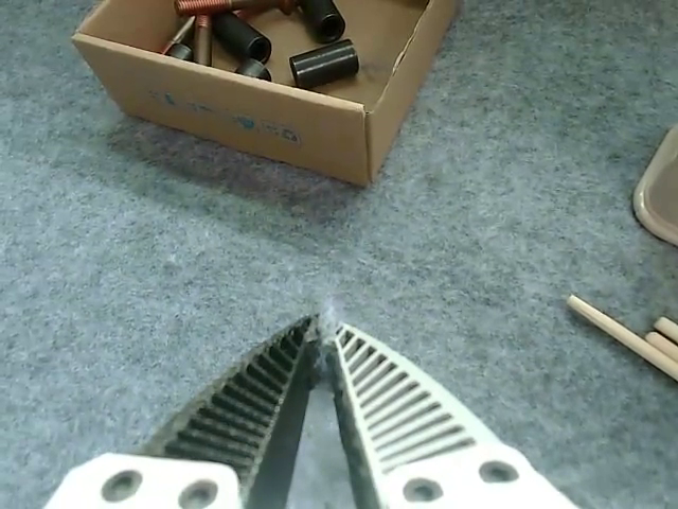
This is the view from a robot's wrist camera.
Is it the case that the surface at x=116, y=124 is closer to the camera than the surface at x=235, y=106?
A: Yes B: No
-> B
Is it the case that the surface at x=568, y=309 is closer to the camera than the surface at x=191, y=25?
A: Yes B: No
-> A
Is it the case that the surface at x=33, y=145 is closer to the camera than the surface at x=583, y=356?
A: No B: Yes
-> A
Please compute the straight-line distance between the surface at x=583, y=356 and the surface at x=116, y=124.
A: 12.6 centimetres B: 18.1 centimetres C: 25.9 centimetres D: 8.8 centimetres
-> C
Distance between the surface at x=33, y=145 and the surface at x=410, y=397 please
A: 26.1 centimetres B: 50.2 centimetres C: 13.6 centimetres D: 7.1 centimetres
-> A
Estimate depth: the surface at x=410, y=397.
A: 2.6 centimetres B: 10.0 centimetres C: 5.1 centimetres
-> B
